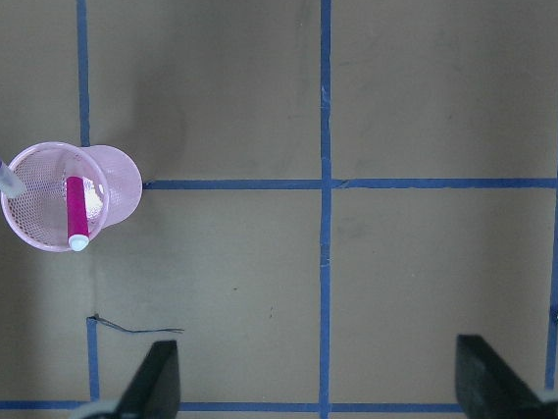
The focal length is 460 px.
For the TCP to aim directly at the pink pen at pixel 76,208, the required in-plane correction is 185 mm left and 11 mm up.
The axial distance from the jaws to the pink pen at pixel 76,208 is 229 mm.
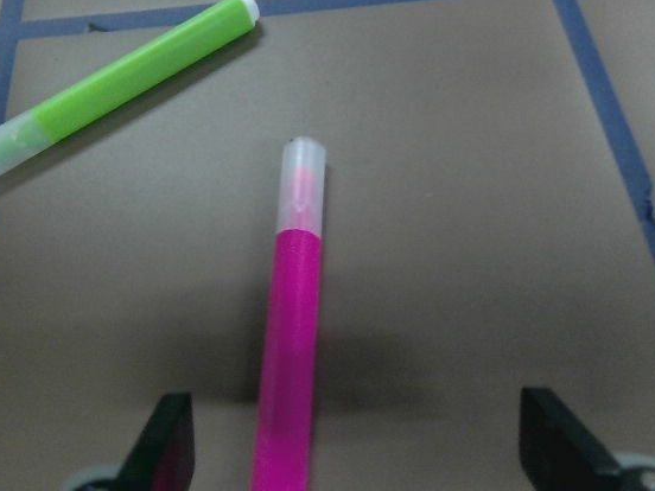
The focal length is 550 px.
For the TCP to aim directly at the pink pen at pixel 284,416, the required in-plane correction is 20 mm left and 4 mm down.
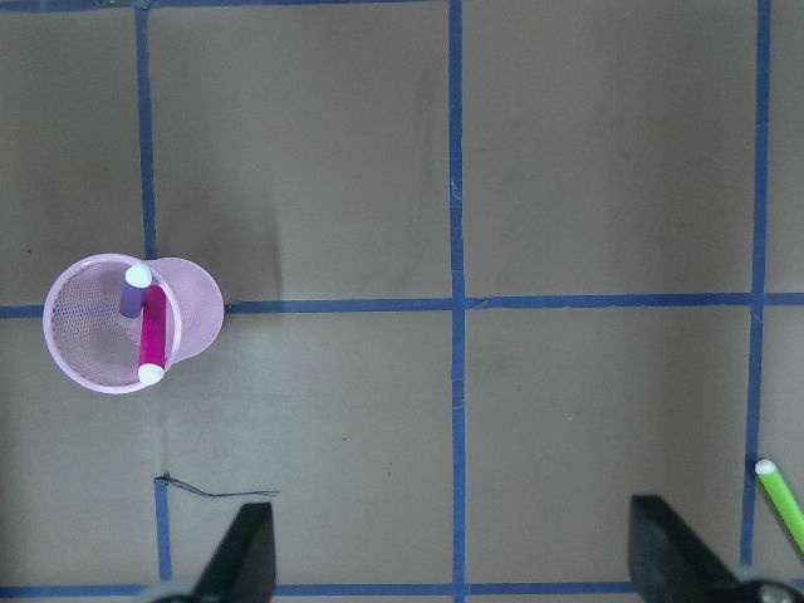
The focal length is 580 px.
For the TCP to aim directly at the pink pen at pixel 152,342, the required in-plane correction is 174 mm left and 8 mm up.
